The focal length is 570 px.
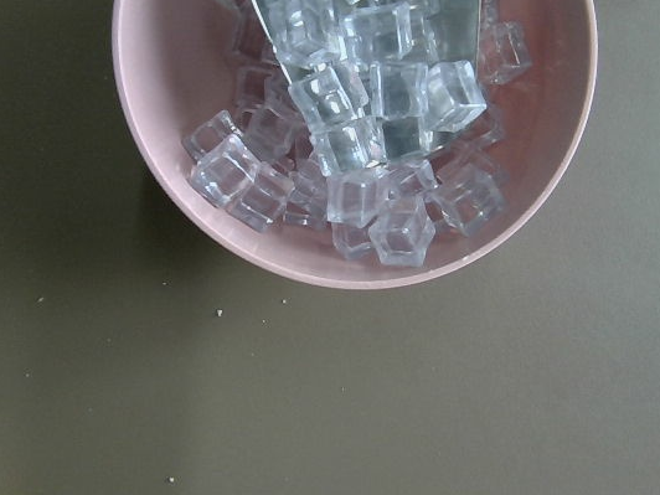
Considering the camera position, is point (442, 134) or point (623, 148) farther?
point (623, 148)

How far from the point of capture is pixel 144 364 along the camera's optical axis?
32.7 centimetres

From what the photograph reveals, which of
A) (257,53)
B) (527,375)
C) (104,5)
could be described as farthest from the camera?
(527,375)

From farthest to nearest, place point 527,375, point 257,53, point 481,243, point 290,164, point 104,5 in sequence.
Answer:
point 527,375 > point 104,5 > point 257,53 > point 290,164 > point 481,243

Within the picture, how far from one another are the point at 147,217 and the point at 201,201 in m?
0.087

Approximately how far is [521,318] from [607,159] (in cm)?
10.9

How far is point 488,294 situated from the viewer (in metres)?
0.341

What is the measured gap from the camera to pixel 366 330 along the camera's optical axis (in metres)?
0.337

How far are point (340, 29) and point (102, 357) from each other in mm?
221

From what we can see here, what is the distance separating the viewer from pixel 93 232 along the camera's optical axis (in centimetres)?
32.3

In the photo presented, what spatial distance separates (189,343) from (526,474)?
217 millimetres

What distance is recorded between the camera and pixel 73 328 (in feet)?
1.061

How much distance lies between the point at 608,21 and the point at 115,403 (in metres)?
0.365

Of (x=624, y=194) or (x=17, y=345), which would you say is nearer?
(x=17, y=345)

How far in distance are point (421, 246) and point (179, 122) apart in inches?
5.02

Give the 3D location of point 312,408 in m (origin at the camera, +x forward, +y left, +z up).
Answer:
(0.335, 0.011, -0.094)

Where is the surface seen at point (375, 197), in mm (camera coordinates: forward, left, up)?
(258, -20, 22)

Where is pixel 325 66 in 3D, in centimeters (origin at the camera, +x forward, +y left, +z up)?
(24.2, 0.2, 7.6)

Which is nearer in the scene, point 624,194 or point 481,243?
point 481,243

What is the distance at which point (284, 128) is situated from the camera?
0.893ft

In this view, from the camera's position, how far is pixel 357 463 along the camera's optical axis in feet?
1.111

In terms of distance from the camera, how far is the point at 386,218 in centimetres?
25.5

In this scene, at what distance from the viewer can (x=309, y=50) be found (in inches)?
9.45
